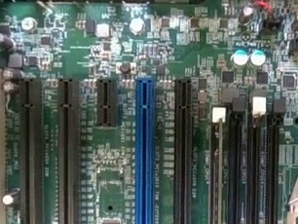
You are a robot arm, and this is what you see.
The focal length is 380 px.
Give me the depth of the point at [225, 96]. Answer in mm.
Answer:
207 millimetres
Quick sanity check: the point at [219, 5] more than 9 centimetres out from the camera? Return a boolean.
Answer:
True
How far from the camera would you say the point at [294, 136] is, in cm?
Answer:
20.3 centimetres
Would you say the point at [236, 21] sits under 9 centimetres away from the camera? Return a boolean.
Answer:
False
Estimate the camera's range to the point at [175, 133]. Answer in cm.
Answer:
20.9 centimetres
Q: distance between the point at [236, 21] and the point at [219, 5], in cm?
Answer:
1.3 centimetres
